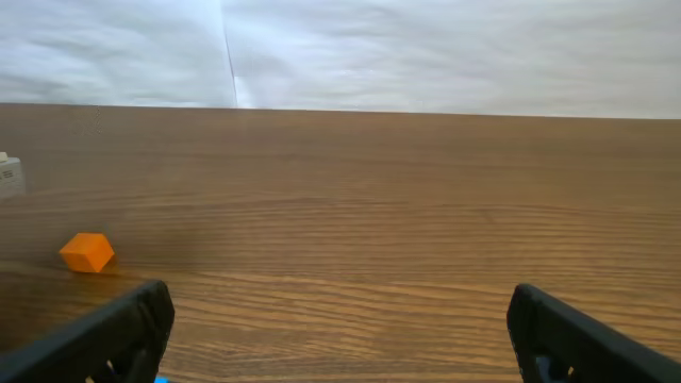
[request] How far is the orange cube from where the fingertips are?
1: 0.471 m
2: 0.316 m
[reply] 2
